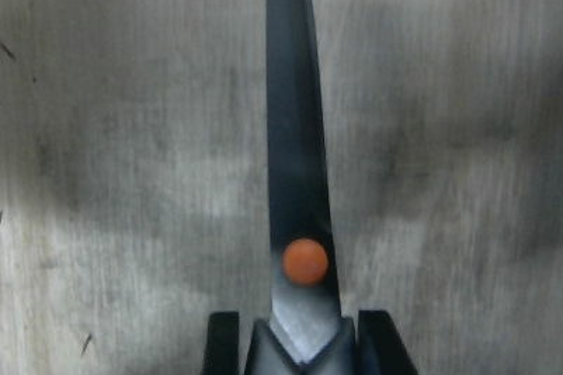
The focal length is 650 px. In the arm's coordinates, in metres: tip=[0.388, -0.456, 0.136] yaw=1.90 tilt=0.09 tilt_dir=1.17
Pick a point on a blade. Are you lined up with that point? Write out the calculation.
Blade: pixel (296, 124)
Spot straight below the gripper: (298, 345)
Gap right in the picture: about -0.001 m
Gap up in the picture: about 0.058 m
Picture right, in the arm's axes = (cos(yaw), sin(yaw)) = (cos(1.90), sin(1.90)) = (-0.323, 0.946)
Picture up, in the arm's axes = (-sin(yaw), cos(yaw)) = (-0.946, -0.323)
Move = gap right * picture right + gap up * picture up = -0.001 * (-0.323, 0.946) + 0.058 * (-0.946, -0.323) = (-0.055, -0.020) m
New position = tip + move = (0.388, -0.456) + (-0.055, -0.020) = (0.333, -0.476) m
Length of the move = sqrt((-0.055)^2 + (-0.020)^2) = 0.059 m
Lined up (within 0.02 m)? 0.059 >= 0.02, so no
